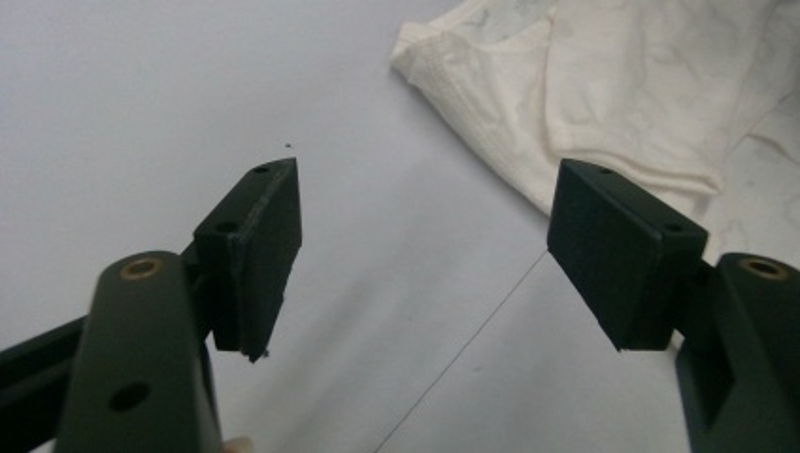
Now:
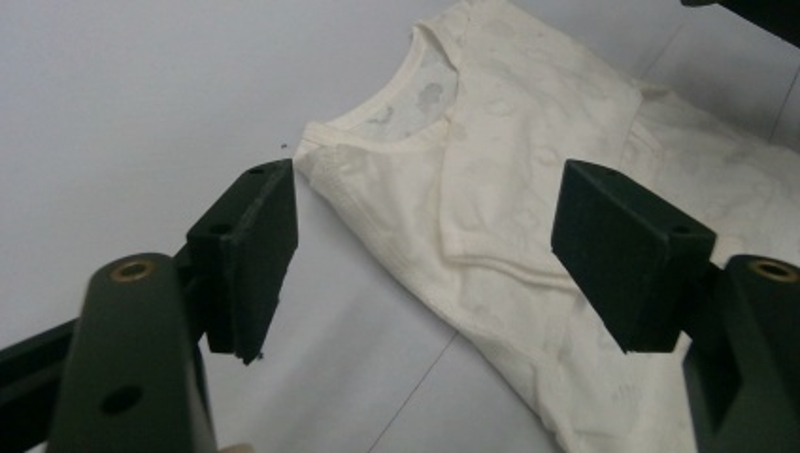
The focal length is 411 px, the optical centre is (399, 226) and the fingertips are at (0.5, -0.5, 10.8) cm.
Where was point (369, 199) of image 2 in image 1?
[473, 90]
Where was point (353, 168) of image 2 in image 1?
[457, 59]
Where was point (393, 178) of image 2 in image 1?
[494, 76]
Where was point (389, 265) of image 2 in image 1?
[494, 160]
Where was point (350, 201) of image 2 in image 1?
[453, 92]
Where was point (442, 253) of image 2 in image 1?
[549, 149]
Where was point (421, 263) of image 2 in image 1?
[528, 157]
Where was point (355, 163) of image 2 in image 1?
[459, 54]
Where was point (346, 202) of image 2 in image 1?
[449, 94]
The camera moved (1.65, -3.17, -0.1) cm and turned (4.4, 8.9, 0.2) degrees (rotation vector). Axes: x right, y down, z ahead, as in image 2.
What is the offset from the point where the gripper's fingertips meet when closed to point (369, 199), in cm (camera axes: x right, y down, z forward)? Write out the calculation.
Match in image 1: (473, 90)
Lens distortion: small
With the camera's turn undone = (473, 90) rotated by (-4.4, -8.9, -0.2) degrees = (407, 126)
Shift in y = 126 - 199 = -73 px
Pixels from centre = 126 - 226 = -100 px
Depth = (focal length * move down - pixels from centre * move ahead) / shift = (411 * (-3.17) - (-100) * (-0.1)) / (-73) = (-1302.87 - 10) / (-73) = -1312.87 / (-73) = 18.0 cm
Right of the camera = (x - centre x) * depth / focal length = (369 - 399) * 18.0 / 411 = -1.3 cm
Down from the camera = (y - centre y) * depth / focal length = (199 - 226) * 18.0 / 411 = -1.2 cm
Offset = (right, down, depth) - fingertips = (-1.3, -1.2, 18.0) - (0.5, -0.5, 10.8) = (-1.8, -0.7, 7.2) cm
Between the fingers? no
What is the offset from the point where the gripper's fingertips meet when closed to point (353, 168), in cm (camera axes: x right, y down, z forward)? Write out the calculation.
Match in image 1: (457, 59)
Lens distortion: small
With the camera's turn undone = (457, 59) rotated by (-4.4, -8.9, -0.2) degrees = (392, 96)
Shift in y = 96 - 168 = -72 px
Pixels from centre = 96 - 226 = -130 px
Depth = (focal length * move down - pixels from centre * move ahead) / shift = (411 * (-3.17) - (-130) * (-0.1)) / (-72) = (-1302.87 - 13) / (-72) = -1315.87 / (-72) = 18.3 cm
Right of the camera = (x - centre x) * depth / focal length = (353 - 399) * 18.3 / 411 = -2.0 cm
Down from the camera = (y - centre y) * depth / focal length = (168 - 226) * 18.3 / 411 = -2.6 cm
Offset = (right, down, depth) - fingertips = (-2.0, -2.6, 18.3) - (0.5, -0.5, 10.8) = (-2.5, -2.1, 7.5) cm
Between the fingers? no
